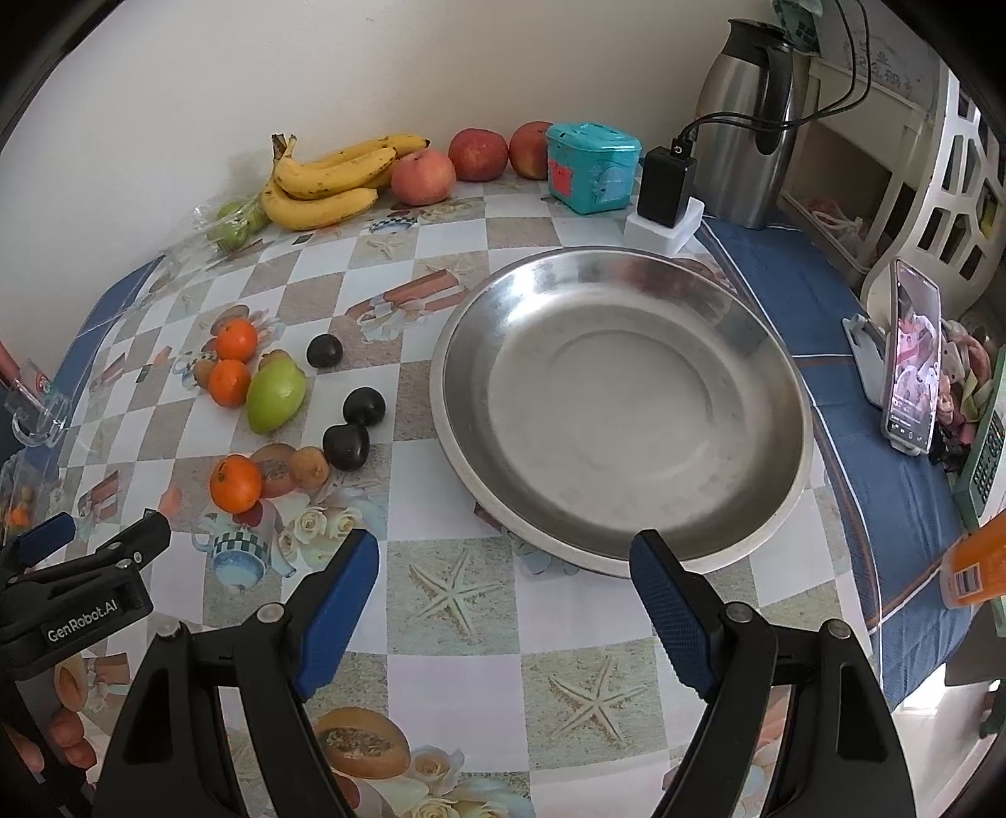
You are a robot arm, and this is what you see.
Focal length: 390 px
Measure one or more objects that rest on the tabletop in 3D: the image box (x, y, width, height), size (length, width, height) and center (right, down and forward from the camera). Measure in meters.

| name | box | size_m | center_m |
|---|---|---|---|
| small orange fruit | [209, 454, 53, 60] | [0.036, 0.029, 0.028] | [-0.162, 0.047, 0.194] |
| green pear | [245, 357, 62, 77] | [0.049, 0.030, 0.033] | [-0.150, -0.007, 0.225] |

